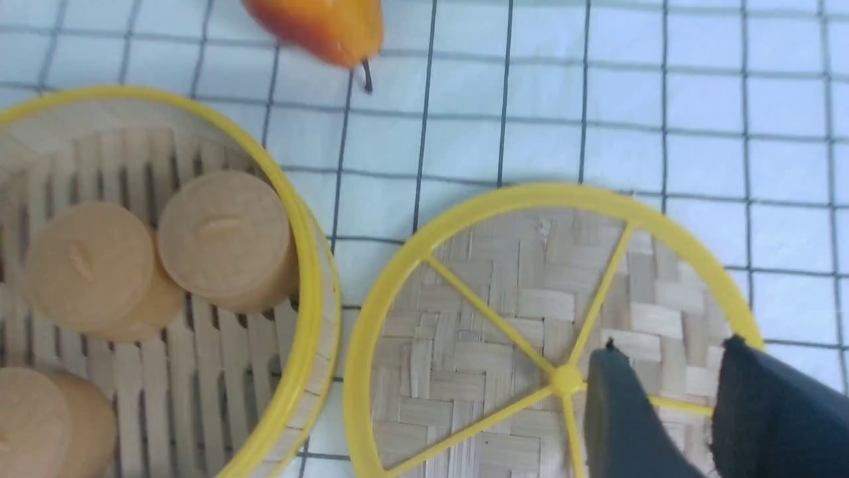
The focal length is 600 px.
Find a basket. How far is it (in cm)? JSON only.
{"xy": [552, 269], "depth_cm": 33.1}
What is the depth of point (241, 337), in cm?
33.0
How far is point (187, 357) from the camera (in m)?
0.328
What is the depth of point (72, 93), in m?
0.325
